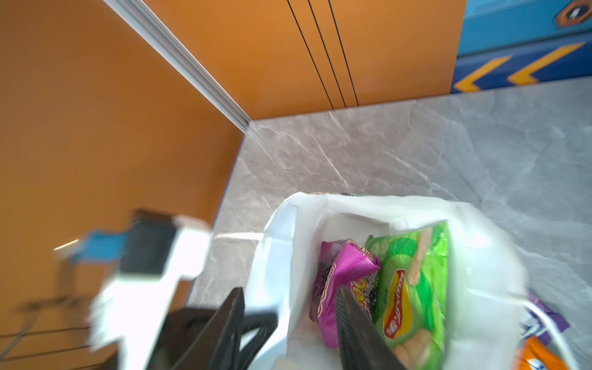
From the middle of the image, which direction, right or left, should a sideways sweep go so that it meets the green packet at (410,310) on its way to the border? -> right
Suppose the purple packet at (348,266) were carried across to the other side of the gripper. Would the gripper then be to the left of it, as the camera sees it? -> no
Judging by the camera image, is 'the gripper is not to the left of the purple packet at (348,266)' true or false? -> false
